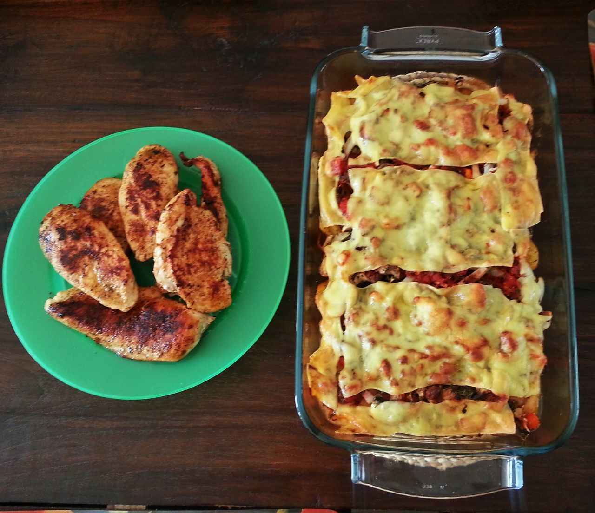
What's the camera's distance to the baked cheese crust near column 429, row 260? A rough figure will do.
63 cm
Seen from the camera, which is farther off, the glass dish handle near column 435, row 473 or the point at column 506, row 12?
the point at column 506, row 12
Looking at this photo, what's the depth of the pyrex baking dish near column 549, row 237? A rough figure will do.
67 cm
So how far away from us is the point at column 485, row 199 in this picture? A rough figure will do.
64 cm
